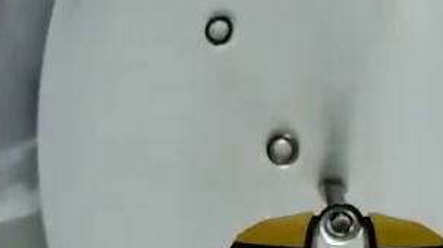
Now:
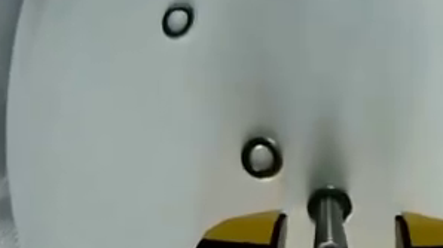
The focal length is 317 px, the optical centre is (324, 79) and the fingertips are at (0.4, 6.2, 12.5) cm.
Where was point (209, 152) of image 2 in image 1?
[238, 143]
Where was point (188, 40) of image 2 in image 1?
[225, 48]
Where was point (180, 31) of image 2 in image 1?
[220, 40]
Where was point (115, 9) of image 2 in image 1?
[156, 11]
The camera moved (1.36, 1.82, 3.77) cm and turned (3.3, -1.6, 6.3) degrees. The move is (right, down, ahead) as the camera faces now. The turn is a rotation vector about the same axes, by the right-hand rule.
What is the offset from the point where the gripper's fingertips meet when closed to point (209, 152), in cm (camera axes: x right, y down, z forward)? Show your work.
In image 1: (238, 143)
Lens distortion: too large to triangulate
Depth by eye ≈ 13.9 cm
Right of the camera ≈ -5.4 cm
Down from the camera ≈ 3.4 cm
From the fingertips = (right, down, depth) − fingertips = (-5.4, 3.4, 13.9) − (0.4, 6.2, 12.5) = (-5.8, -2.8, 1.4) cm
Would closing now pinch that exact spot? no
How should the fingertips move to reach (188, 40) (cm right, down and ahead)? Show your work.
In image 1: (225, 48)
Lens distortion: too large to triangulate
Depth by eye ≈ 14.7 cm
Right of the camera ≈ -6.8 cm
Down from the camera ≈ -1.9 cm
From the fingertips = (right, down, depth) − fingertips = (-6.8, -1.9, 14.7) − (0.4, 6.2, 12.5) = (-7.2, -8.1, 2.2) cm
Would closing now pinch that exact spot? no
